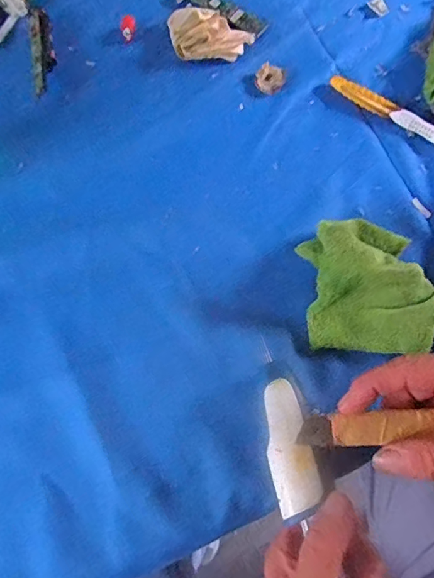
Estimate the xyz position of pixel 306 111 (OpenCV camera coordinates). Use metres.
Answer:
(0.076, -0.150, 0.412)

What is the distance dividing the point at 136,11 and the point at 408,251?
343mm

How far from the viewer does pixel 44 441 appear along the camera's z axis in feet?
1.037

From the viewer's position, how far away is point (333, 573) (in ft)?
0.787

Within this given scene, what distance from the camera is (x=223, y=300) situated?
0.350 m

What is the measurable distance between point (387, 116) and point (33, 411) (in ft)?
1.196

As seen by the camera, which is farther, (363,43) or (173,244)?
(363,43)

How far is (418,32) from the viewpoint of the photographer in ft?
1.462

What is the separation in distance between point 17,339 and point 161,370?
4.28 inches

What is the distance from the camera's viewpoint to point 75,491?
0.301m

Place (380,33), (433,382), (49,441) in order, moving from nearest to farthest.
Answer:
(433,382)
(49,441)
(380,33)

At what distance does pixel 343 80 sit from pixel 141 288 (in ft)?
0.826

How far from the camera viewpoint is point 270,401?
0.298 metres

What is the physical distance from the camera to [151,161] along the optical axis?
400 millimetres

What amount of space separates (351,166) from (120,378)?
0.250 metres

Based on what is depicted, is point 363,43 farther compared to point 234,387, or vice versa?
point 363,43

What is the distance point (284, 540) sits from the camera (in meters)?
0.283

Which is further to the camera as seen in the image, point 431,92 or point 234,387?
point 431,92

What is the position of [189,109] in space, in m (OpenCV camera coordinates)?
(-0.024, -0.155, 0.421)

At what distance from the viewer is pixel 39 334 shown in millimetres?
342

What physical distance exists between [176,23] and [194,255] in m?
0.224

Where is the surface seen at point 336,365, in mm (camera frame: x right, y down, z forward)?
(84, 54, 326)

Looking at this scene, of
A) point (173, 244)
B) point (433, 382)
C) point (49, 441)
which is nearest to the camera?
point (433, 382)
